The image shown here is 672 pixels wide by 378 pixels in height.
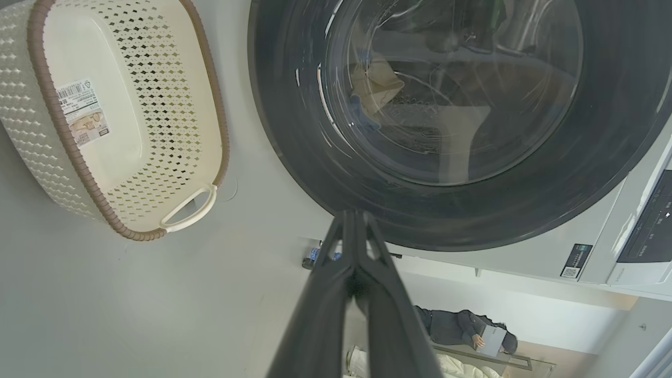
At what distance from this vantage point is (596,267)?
43.6 centimetres

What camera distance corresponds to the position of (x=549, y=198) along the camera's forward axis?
373 mm

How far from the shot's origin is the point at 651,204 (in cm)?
37.4

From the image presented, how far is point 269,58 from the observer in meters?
0.395

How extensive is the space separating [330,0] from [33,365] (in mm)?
603

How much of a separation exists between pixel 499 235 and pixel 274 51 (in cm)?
36.8

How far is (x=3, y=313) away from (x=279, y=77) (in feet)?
1.442

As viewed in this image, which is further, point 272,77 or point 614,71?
point 272,77

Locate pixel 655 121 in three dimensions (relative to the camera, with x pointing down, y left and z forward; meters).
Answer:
(-0.066, -0.317, 0.293)

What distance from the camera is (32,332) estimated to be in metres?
0.429

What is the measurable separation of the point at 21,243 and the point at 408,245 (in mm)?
496

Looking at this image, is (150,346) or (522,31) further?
(150,346)

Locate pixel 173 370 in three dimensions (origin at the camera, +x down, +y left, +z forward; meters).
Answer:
(0.386, 0.344, 0.714)

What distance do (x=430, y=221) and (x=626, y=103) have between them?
10.12 inches

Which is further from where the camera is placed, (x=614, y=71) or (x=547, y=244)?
(x=547, y=244)

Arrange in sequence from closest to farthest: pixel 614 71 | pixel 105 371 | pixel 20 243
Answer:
pixel 614 71
pixel 20 243
pixel 105 371

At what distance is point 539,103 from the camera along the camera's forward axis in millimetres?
369

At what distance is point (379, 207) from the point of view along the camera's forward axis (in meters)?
0.465

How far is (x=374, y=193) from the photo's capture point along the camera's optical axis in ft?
1.547

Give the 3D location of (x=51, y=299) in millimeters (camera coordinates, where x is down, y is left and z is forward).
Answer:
(150, 384, 448)

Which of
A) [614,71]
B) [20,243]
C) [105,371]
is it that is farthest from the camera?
[105,371]

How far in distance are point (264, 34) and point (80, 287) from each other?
0.451 m

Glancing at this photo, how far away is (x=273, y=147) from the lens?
0.453 metres
